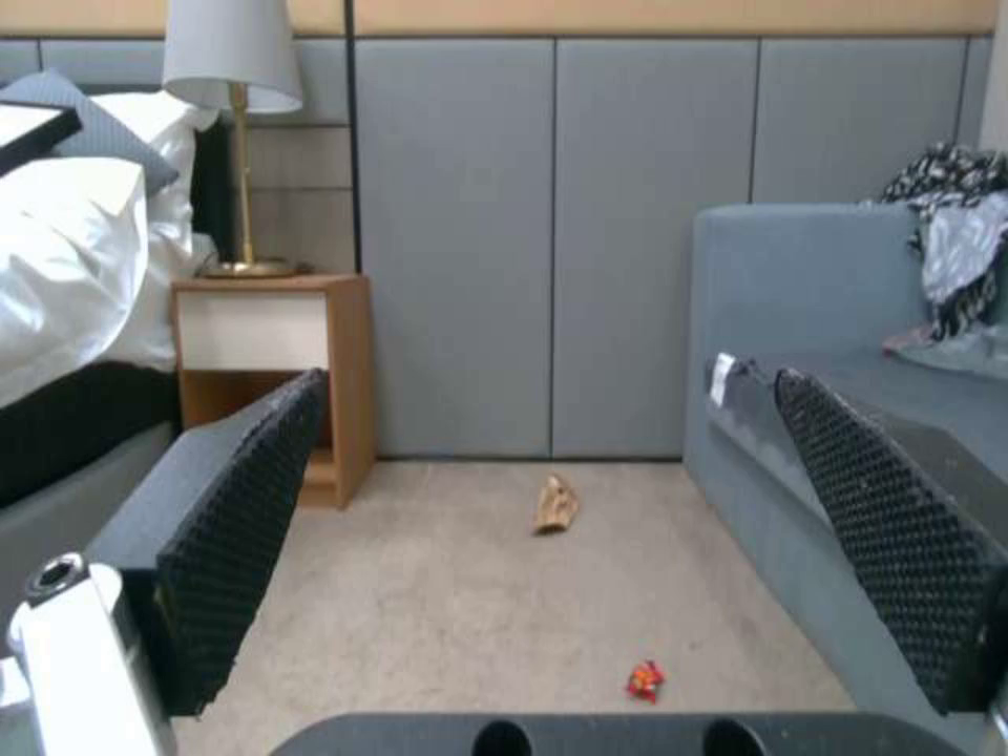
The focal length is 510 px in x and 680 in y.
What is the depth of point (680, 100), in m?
1.35
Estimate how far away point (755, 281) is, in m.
1.27
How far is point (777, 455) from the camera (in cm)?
85.4
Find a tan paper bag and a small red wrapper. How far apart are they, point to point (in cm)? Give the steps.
Tan paper bag: pixel (555, 504), depth: about 125.0 cm
Small red wrapper: pixel (644, 679), depth: about 74.7 cm
Difference across the image: about 12.7 cm
Depth difference = 125.0 - 74.7 = 50.3 cm
Straight-line distance = sqrt(difference across the image^2 + depth difference^2) = sqrt(12.7^2 + 50.3^2) = 51.9 cm
